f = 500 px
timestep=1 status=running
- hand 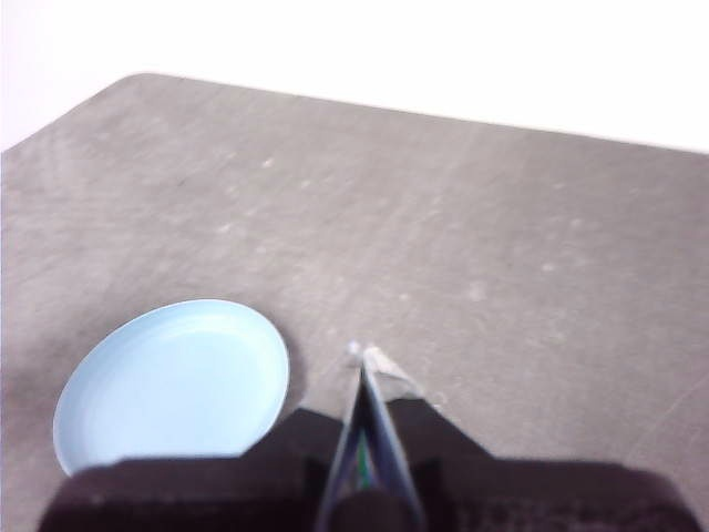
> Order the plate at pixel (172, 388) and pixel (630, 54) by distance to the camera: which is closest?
plate at pixel (172, 388)
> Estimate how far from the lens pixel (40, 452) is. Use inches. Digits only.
16.9
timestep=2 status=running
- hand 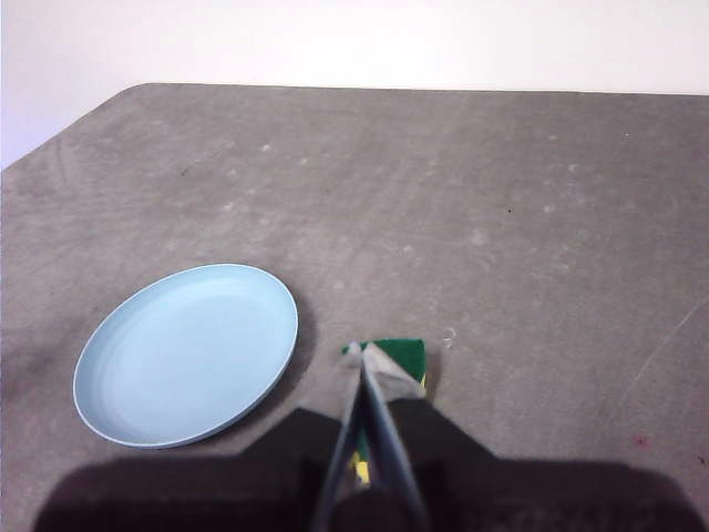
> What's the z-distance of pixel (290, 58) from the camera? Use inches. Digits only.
33.4
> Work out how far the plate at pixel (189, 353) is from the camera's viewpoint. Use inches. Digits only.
18.3
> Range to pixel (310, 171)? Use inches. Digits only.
26.3
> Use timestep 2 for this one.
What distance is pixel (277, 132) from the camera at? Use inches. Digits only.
30.1
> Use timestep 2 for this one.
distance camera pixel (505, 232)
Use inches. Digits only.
20.7
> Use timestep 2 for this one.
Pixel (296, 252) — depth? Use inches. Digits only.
21.8
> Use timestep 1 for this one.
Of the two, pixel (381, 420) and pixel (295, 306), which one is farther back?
pixel (295, 306)
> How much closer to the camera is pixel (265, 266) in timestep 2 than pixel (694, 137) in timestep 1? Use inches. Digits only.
4.4
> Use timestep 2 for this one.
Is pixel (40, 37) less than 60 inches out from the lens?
Yes.
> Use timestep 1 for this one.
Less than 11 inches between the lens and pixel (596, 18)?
No.
